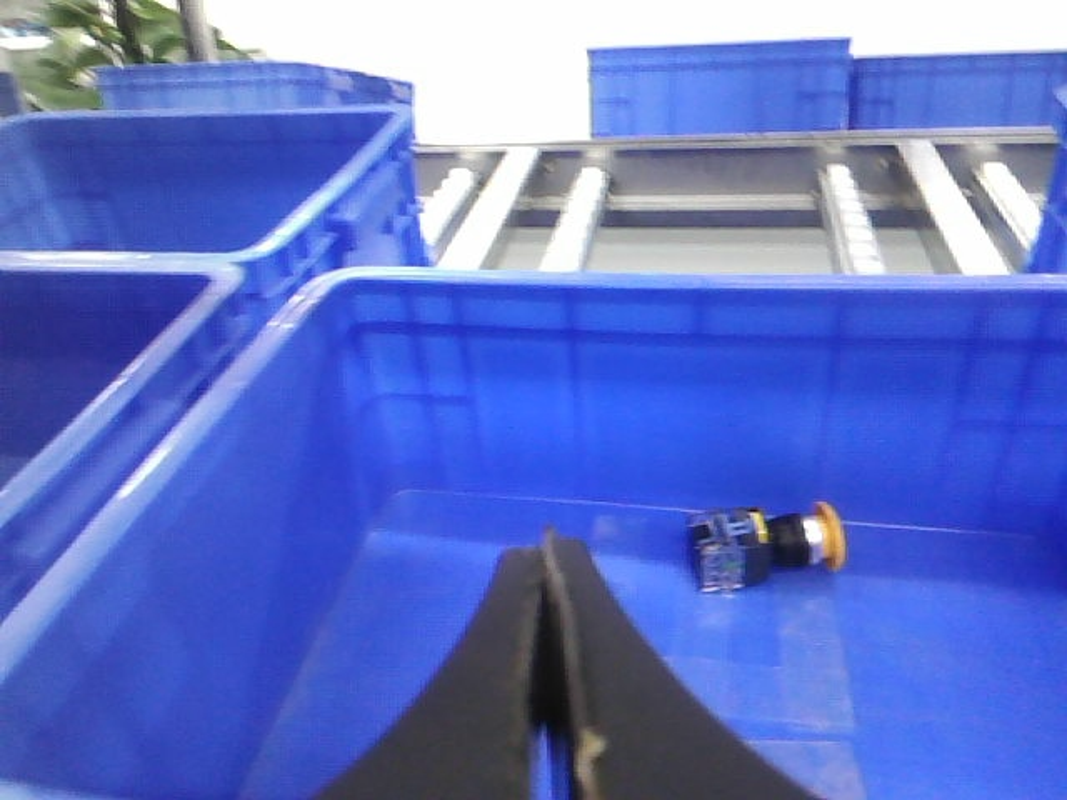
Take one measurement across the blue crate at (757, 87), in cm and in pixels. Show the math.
True span ≈ 34.6 cm
Edge pixels: (590, 94), (847, 83)
Apparent span = √((847 - 590)² + (94 - 83)²) = 257 px
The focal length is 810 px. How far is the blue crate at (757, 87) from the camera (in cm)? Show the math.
Depth = focal length × true span / apparent span = 810 × 34.6 / 257 = 109.1 cm
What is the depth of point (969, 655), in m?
0.40
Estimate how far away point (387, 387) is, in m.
0.48
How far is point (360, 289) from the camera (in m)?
0.45
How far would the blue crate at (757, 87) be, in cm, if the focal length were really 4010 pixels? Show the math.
Depth = focal length × true span / apparent span = 4010 × 34.6 / 257 = 539.9 cm
